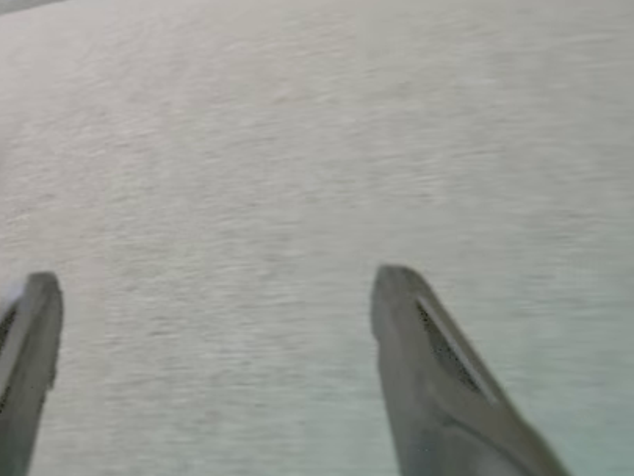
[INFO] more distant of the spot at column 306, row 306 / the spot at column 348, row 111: The spot at column 348, row 111
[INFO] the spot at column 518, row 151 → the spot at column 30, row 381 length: 14.6 cm
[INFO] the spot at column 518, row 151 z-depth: 20.2 cm
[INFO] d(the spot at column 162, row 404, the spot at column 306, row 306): 3.9 cm
